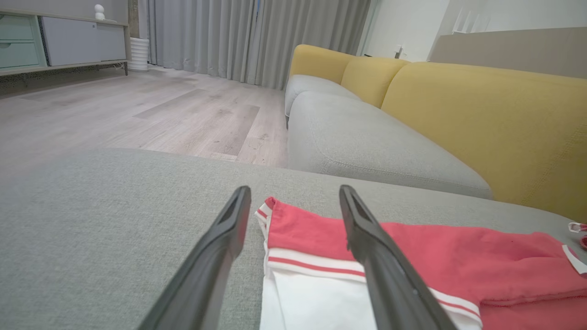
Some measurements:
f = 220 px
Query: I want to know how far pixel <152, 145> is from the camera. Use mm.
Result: 1120
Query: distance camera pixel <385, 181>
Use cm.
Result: 57.1
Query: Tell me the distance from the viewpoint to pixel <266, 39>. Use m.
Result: 3.143
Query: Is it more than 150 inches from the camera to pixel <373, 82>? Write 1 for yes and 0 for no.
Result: 0
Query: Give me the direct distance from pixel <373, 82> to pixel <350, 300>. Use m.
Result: 1.814
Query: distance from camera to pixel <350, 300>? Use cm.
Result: 16.1
